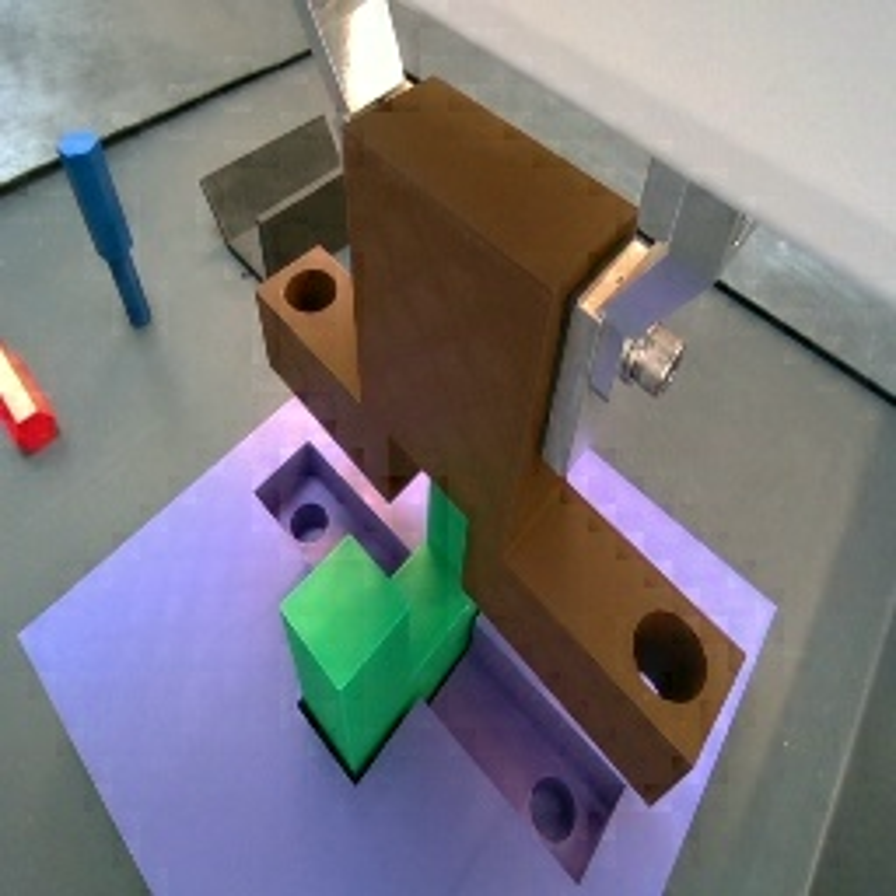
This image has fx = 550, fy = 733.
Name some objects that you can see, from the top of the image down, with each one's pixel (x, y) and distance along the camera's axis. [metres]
- blue peg: [82, 155], 0.310 m
- dark gray block: [278, 201], 0.450 m
- green block: [446, 526], 0.215 m
- green block: [442, 614], 0.223 m
- green block: [348, 624], 0.168 m
- purple base plate: [169, 673], 0.215 m

